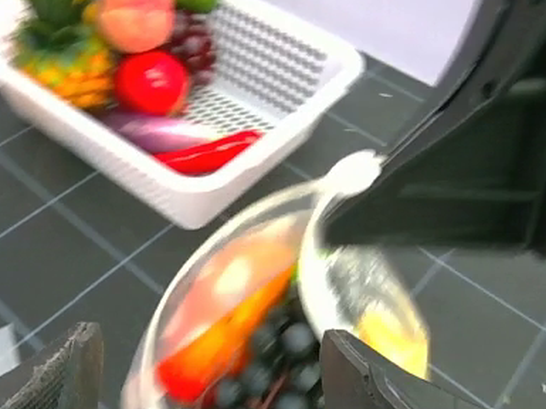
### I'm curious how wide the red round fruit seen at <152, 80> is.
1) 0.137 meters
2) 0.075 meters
2

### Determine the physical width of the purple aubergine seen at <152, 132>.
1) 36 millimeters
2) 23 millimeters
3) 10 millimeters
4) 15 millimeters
1

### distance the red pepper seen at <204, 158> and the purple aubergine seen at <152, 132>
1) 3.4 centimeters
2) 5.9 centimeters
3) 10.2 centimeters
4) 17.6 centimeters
2

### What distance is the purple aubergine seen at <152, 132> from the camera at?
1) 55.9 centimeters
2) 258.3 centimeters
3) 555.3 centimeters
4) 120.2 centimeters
1

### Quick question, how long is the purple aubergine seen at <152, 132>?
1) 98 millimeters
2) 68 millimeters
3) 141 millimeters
1

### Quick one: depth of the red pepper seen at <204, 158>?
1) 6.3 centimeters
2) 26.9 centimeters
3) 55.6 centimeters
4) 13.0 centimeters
3

